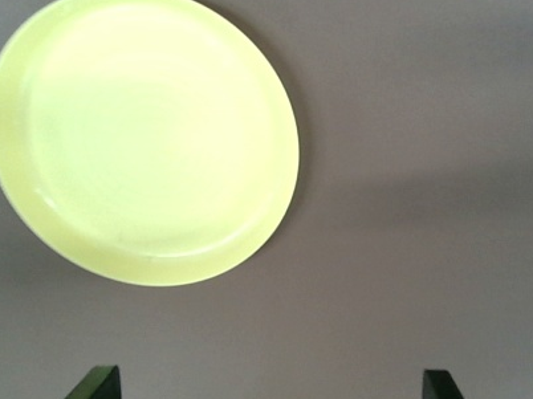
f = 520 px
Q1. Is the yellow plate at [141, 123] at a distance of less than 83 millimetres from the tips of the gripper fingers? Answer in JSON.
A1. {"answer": false}

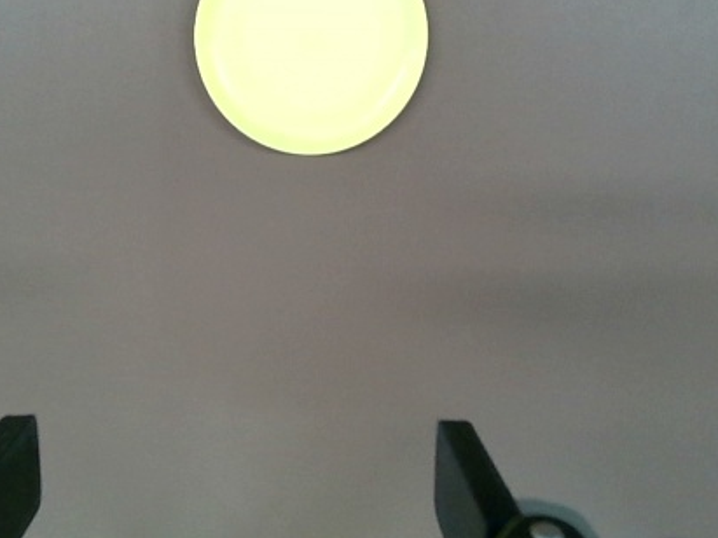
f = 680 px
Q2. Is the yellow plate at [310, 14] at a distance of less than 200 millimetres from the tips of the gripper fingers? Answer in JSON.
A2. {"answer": false}

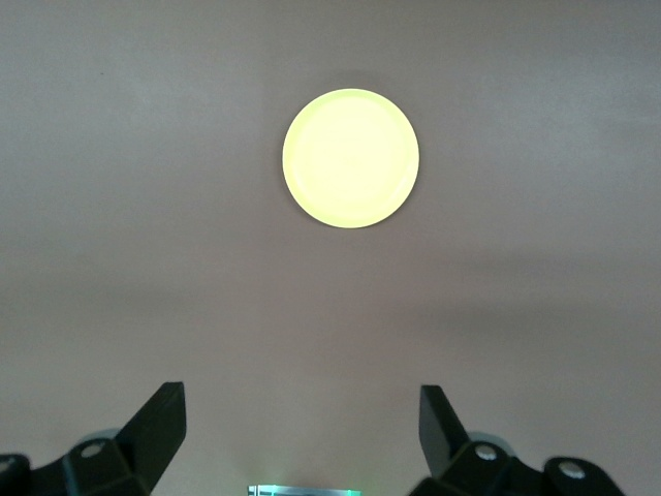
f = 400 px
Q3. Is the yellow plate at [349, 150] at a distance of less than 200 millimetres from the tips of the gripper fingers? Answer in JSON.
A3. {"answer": false}

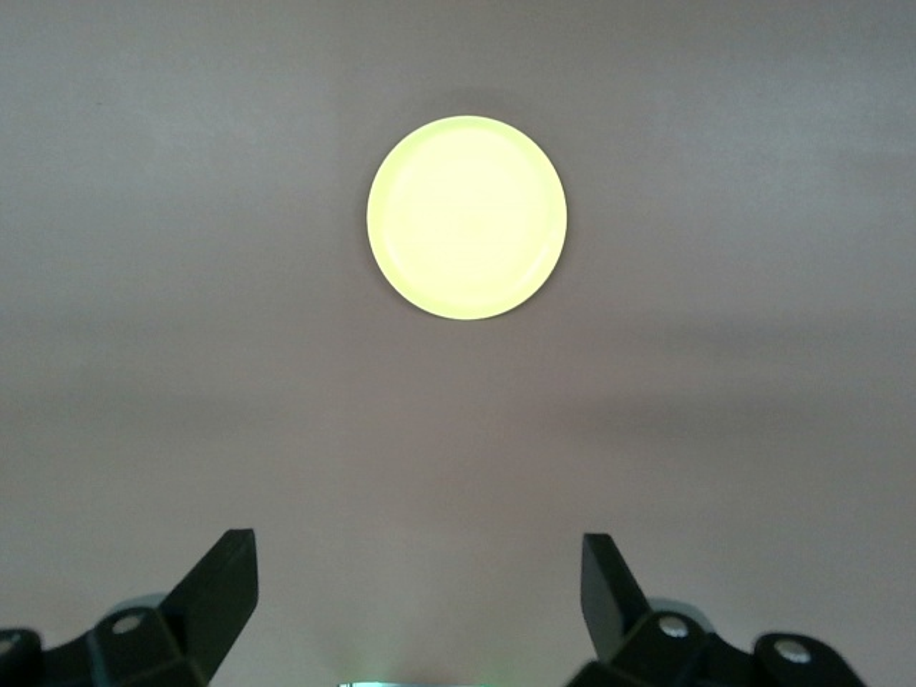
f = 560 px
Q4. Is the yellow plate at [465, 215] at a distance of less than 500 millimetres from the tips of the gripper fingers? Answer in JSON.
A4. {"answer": true}

